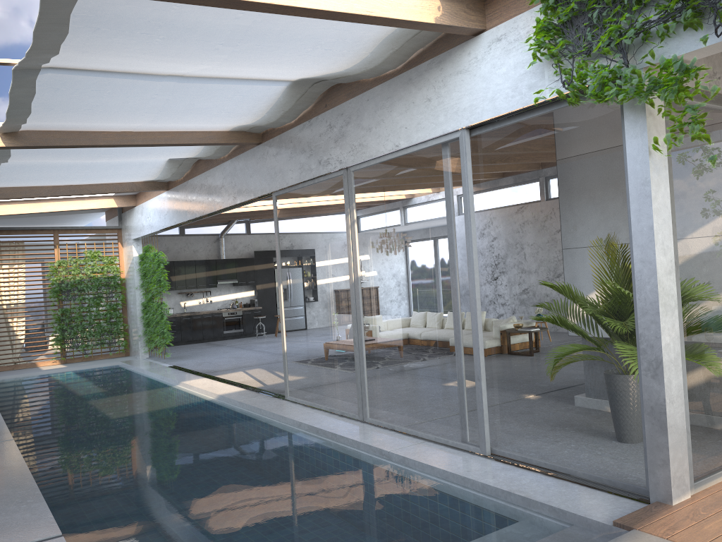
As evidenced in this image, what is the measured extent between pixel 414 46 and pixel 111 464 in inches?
188

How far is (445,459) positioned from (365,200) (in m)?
2.72

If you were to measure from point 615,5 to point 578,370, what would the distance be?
8.00 ft

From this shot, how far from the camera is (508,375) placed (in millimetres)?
5055

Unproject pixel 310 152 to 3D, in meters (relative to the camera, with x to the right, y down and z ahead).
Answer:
(-0.59, -1.39, 7.34)

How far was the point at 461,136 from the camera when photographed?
524 cm

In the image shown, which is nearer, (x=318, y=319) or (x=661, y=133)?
(x=661, y=133)

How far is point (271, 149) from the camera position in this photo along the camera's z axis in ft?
26.8

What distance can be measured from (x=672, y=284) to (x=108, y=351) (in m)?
13.6

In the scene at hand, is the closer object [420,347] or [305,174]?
[420,347]

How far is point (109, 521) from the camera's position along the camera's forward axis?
4439 mm

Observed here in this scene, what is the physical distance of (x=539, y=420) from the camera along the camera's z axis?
481 centimetres

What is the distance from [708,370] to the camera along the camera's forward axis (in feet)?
14.0

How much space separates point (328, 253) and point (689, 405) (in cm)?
411

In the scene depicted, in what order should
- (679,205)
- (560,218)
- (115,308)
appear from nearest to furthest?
(679,205) < (560,218) < (115,308)

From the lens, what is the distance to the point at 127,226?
1461 centimetres

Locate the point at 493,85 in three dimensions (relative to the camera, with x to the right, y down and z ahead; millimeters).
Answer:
(1041, -1455, 4898)

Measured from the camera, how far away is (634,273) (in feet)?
13.1

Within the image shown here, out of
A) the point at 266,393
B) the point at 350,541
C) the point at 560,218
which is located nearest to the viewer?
the point at 350,541

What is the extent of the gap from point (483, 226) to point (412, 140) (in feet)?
3.72

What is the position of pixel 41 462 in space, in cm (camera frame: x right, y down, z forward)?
(-314, 188, 614)

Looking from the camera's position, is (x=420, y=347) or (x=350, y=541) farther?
(x=420, y=347)

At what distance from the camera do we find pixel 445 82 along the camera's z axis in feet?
17.6
